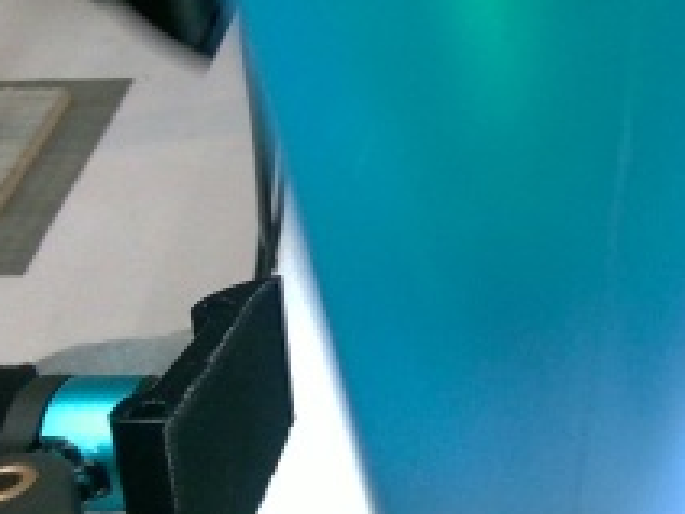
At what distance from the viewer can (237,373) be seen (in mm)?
89

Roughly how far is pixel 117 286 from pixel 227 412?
1347 mm

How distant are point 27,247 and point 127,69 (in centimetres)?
82.9

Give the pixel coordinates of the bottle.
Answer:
(557, 214)

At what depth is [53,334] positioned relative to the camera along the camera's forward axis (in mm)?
1265

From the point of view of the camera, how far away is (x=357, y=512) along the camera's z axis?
24.4 centimetres

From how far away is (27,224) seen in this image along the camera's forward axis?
147.9 cm

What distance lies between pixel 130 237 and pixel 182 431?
1467mm

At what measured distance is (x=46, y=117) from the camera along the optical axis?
5.976ft

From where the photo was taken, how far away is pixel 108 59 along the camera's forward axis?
83.21 inches

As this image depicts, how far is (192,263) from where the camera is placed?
1444mm

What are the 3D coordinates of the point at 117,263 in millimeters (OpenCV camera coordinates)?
(-420, 14, 1422)

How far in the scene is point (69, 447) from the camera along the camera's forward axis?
77 millimetres

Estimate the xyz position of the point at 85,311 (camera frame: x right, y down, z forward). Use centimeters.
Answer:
(-44.3, 9.8, 131.2)

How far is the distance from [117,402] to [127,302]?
1.31 meters
